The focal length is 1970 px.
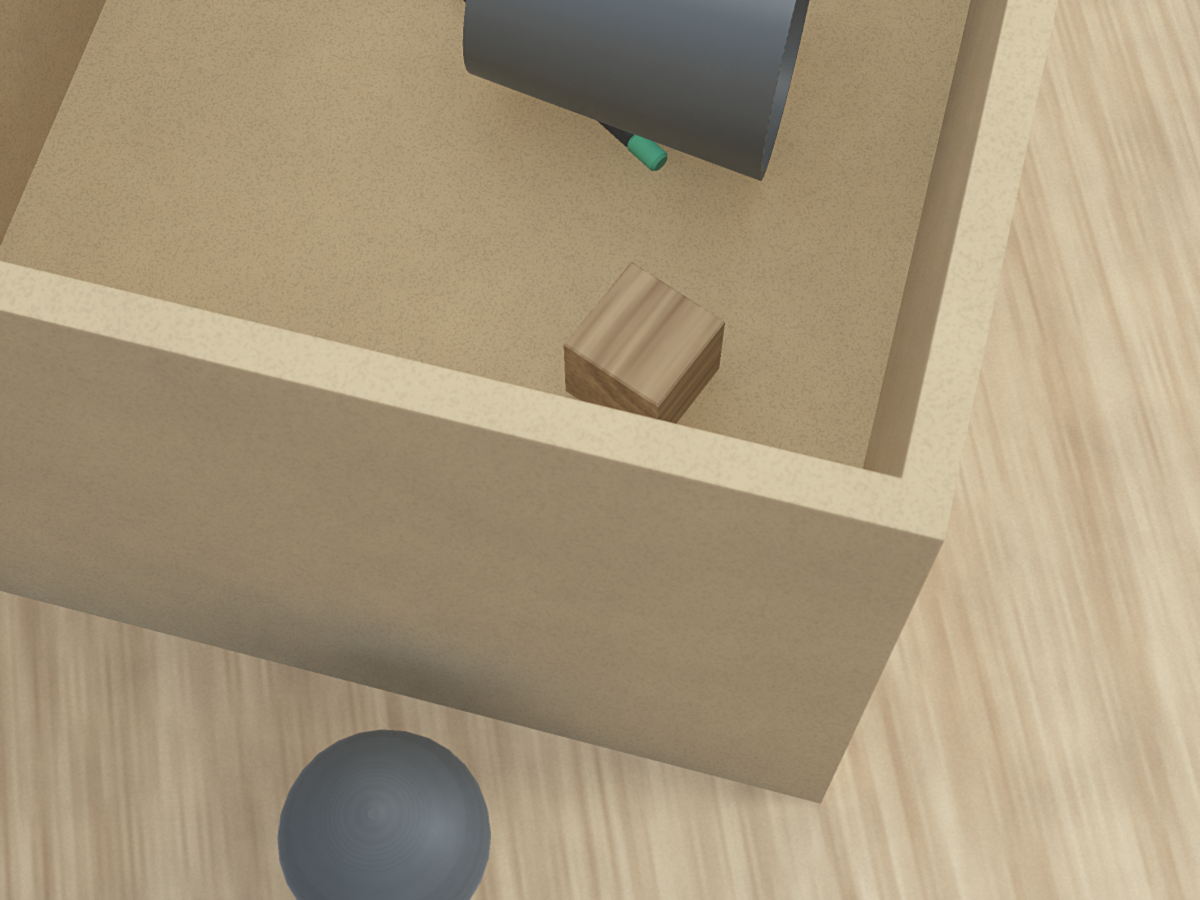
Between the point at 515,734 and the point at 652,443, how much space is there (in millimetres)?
223

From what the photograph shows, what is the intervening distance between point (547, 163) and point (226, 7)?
0.406 ft

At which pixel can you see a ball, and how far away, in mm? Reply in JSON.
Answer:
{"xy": [384, 822], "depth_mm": 500}

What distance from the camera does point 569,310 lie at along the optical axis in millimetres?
615

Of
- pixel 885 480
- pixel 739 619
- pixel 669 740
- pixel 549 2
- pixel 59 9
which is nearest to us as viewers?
pixel 885 480

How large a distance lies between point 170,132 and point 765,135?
0.653 feet

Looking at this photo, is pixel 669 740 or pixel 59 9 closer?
pixel 669 740

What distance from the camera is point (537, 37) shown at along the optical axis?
0.585 m

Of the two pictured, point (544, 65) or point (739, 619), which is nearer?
point (739, 619)

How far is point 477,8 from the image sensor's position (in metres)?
0.587

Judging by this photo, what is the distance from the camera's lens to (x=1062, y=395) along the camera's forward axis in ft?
1.992

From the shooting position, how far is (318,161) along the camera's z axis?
63.6 cm

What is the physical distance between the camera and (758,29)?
564 millimetres

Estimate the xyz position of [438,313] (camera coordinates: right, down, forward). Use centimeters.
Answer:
(-5.1, -4.3, 61.5)

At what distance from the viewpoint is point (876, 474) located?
0.360 metres

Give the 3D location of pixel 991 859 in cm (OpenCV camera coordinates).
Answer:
(11.0, 11.5, 55.3)

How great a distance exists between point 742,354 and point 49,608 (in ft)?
0.729

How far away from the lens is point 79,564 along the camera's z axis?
531 millimetres
